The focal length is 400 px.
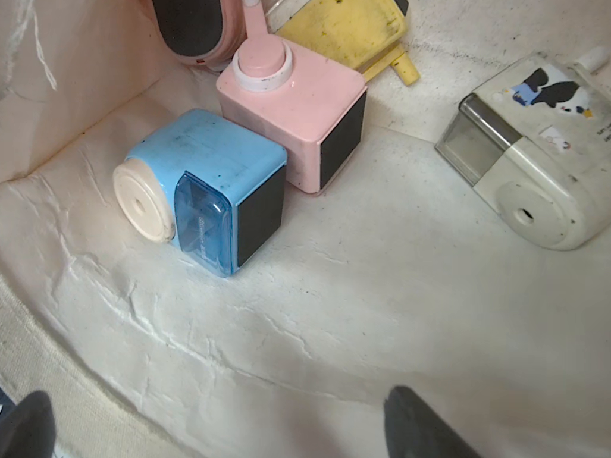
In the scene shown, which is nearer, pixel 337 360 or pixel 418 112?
pixel 337 360

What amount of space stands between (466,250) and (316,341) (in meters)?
0.096

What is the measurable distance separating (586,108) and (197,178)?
0.630 ft

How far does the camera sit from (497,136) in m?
0.222

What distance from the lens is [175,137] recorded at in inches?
8.11

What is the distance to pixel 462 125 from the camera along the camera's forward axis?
239 mm

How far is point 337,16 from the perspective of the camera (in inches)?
9.47

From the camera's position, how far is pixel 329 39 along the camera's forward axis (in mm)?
249

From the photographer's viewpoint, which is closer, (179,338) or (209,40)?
(179,338)

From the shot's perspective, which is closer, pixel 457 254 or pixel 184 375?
pixel 184 375

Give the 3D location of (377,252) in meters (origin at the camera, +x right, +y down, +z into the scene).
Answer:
(0.038, 0.011, 0.246)

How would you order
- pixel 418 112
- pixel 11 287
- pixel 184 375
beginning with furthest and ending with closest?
pixel 418 112, pixel 184 375, pixel 11 287

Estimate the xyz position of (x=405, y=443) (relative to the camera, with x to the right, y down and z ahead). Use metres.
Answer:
(0.020, 0.042, 0.097)

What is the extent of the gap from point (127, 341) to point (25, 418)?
0.407 feet

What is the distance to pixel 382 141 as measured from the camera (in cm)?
27.8

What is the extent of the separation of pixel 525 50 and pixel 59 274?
26.9cm

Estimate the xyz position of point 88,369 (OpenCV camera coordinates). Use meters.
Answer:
(-0.104, 0.063, 0.181)

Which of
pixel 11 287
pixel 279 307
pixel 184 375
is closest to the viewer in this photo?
pixel 11 287

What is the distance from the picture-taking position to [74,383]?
17.4 cm

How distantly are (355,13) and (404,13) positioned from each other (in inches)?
1.04

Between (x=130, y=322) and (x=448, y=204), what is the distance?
19.2 centimetres

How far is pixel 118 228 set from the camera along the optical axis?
21.6cm

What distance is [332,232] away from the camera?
0.825 feet
